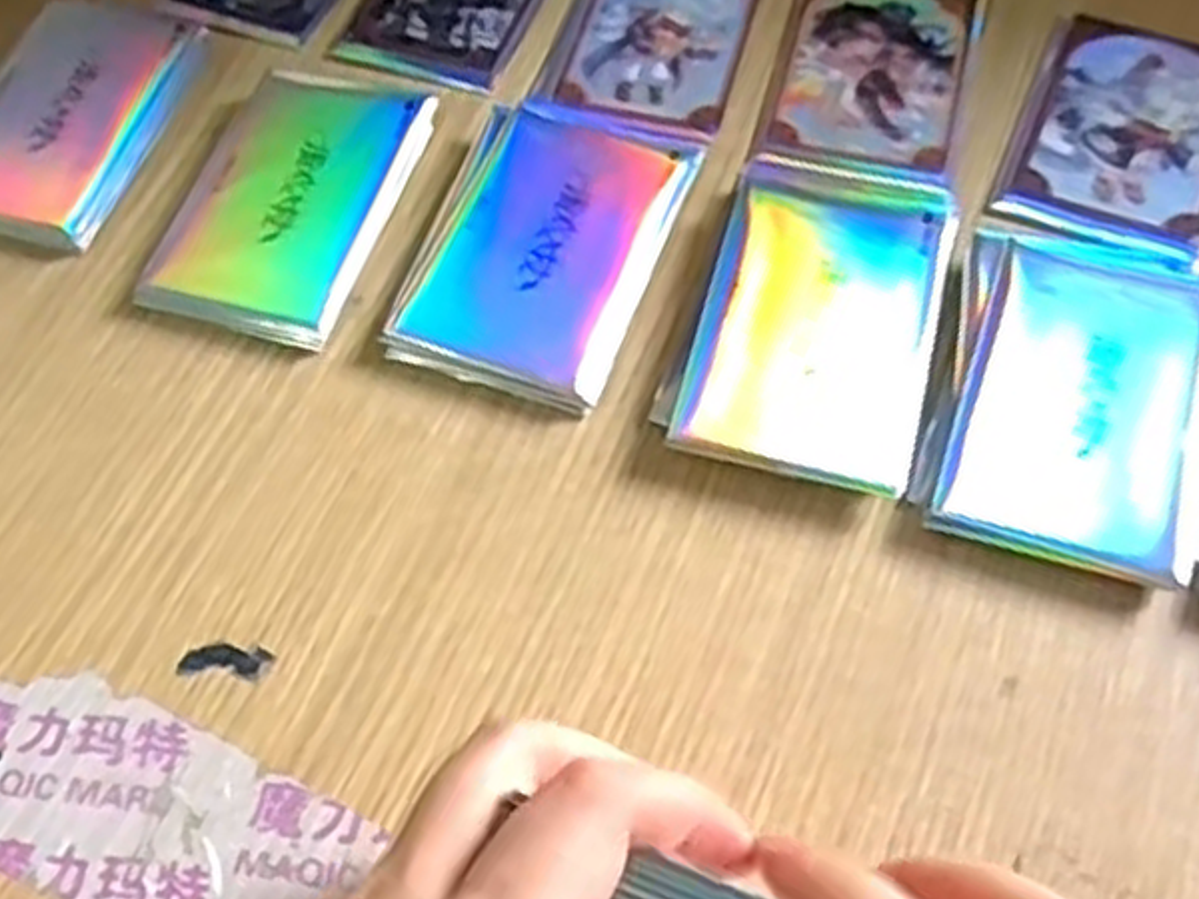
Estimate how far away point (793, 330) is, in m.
0.36
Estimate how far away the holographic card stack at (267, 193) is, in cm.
39.7
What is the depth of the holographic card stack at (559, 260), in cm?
38.4
